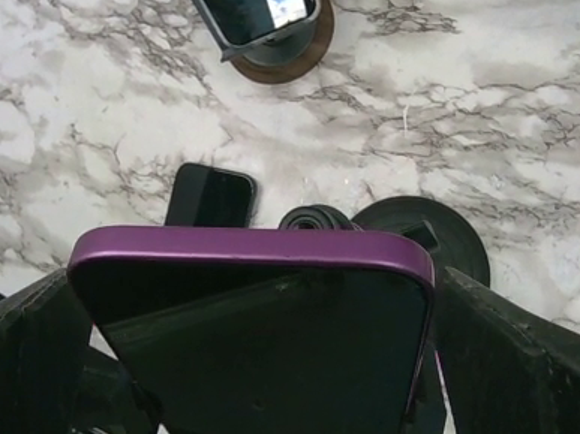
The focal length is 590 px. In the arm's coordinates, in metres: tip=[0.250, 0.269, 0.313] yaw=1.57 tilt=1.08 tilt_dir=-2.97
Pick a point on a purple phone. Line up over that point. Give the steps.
Purple phone: at (270, 341)
Going straight down, the gripper lands at: (257, 284)
Offset right in the image ≈ 0.003 m
Offset up in the image ≈ -0.014 m
Image right, in the arm's axes = (cos(yaw), sin(yaw)) = (cos(1.57), sin(1.57)) = (0.001, 1.000)
Image up, in the arm's axes = (-sin(yaw), cos(yaw)) = (-1.000, 0.001)
Move = offset right × image right + offset up × image up = 0.003 × (0.001, 1.000) + (-0.014) × (-1.000, 0.001) = (0.014, 0.003) m
Goal = tip + move = (0.250, 0.269) + (0.014, 0.003) = (0.264, 0.272) m
Length of the move = √(0.014² + 0.003²) = 0.014 m
Already lined up (within 0.02 m)? 0.014 < 0.02, so yes
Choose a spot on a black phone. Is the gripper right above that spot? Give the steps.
Black phone: at (210, 196)
Going straight down, the gripper lands at: (257, 284)
Offset right in the image ≈ -0.144 m
Offset up in the image ≈ 0.089 m
Image right, in the arm's axes = (cos(yaw), sin(yaw)) = (cos(1.57), sin(1.57)) = (0.001, 1.000)
Image up, in the arm's axes = (-sin(yaw), cos(yaw)) = (-1.000, 0.001)
Move = offset right × image right + offset up × image up = -0.144 × (0.001, 1.000) + 0.089 × (-1.000, 0.001) = (-0.089, -0.144) m
Goal = tip + move = (0.250, 0.269) + (-0.089, -0.144) = (0.161, 0.125) m
Length of the move = √((-0.089)² + (-0.144)²) = 0.169 m
Lined up (within 0.02 m)? 0.169 ≥ 0.02, so no
